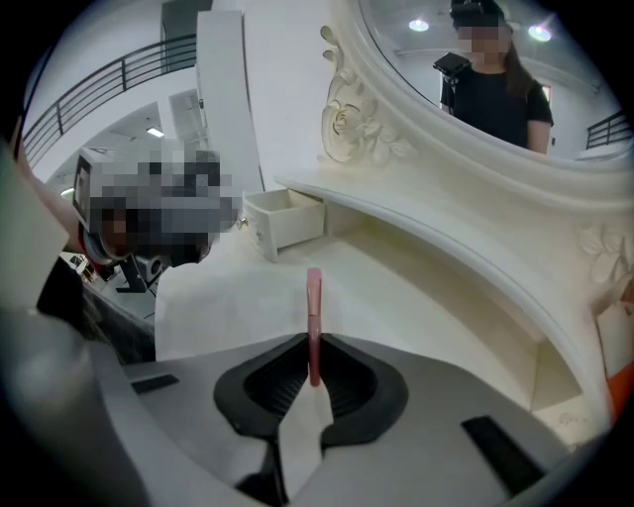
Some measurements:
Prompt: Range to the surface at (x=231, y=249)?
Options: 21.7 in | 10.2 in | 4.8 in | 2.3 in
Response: 10.2 in

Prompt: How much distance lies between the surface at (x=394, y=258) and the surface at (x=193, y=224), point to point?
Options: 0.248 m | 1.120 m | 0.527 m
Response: 0.248 m

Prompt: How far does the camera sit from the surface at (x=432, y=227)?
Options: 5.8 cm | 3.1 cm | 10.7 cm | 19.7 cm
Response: 10.7 cm

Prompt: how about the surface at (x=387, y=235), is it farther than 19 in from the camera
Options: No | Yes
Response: No

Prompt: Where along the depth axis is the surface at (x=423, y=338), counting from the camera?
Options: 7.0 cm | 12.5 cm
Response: 12.5 cm

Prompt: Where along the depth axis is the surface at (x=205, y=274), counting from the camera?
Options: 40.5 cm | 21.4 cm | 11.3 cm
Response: 21.4 cm

